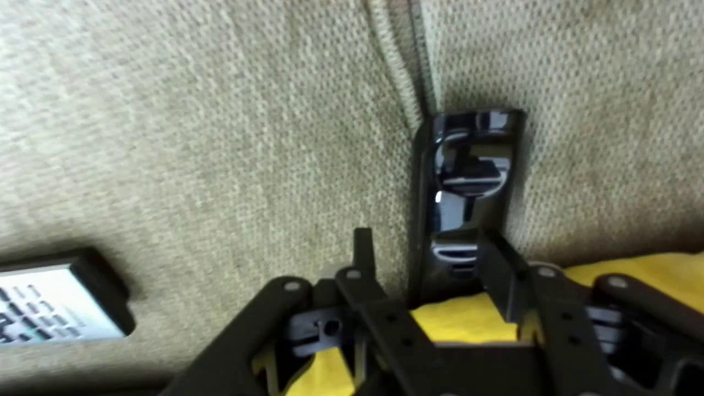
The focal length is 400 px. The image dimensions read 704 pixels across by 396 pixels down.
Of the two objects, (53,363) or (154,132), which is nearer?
(154,132)

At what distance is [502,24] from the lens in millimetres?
152

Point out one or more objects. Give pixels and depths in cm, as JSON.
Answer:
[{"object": "black remote", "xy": [473, 176], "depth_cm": 17.3}]

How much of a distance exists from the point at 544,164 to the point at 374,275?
100mm

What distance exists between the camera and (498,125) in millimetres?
160

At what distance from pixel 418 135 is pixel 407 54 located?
1.31 inches

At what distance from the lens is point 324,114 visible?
175 mm

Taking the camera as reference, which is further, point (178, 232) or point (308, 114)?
point (178, 232)

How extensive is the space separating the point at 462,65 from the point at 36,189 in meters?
0.203

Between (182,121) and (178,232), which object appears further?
(178,232)

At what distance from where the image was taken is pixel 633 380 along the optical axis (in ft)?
0.366

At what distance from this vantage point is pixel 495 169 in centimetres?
17.1

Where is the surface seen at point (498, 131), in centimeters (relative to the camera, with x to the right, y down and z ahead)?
(5.8, -2.8, 16.2)

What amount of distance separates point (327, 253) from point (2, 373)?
0.256 m

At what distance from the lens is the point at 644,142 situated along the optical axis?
168mm

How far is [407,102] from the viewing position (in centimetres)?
17.5

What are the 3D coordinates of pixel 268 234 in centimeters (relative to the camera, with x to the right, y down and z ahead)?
(-4.5, 1.7, 20.8)

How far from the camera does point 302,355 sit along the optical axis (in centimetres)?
11.8
